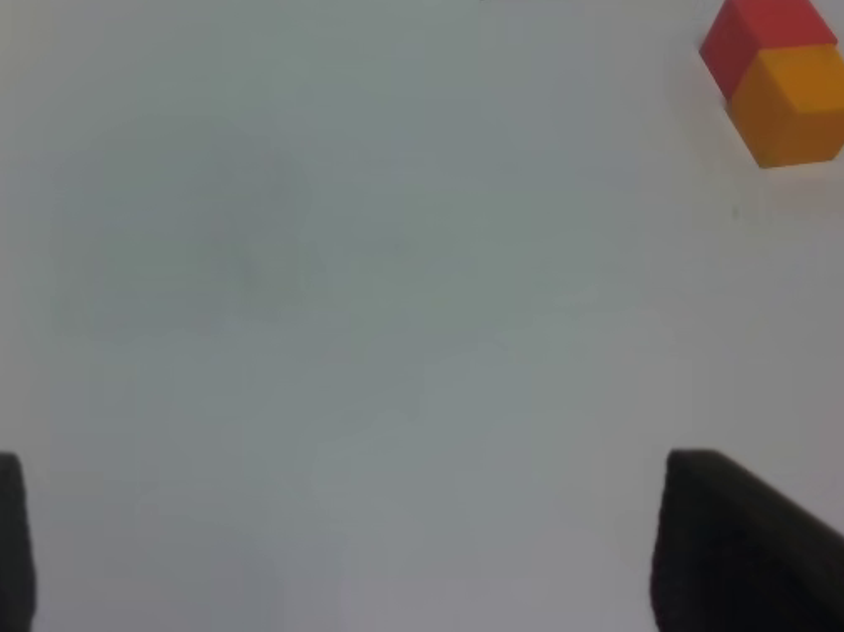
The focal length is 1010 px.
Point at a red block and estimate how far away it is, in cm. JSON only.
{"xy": [772, 17], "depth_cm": 48.6}
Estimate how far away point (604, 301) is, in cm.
43.0
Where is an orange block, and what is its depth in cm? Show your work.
Pixel: (791, 106)
Endpoints: (788, 50), (796, 163)
Apparent size = sqrt((796 - 788)**2 + (163 - 50)**2) = 113 px
True size ~ 5.2 cm
Depth = focal length * true size / apparent size = 1010 * 5.2 / 113 = 46.5 cm
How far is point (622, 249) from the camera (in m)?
0.45
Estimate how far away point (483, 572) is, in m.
0.36
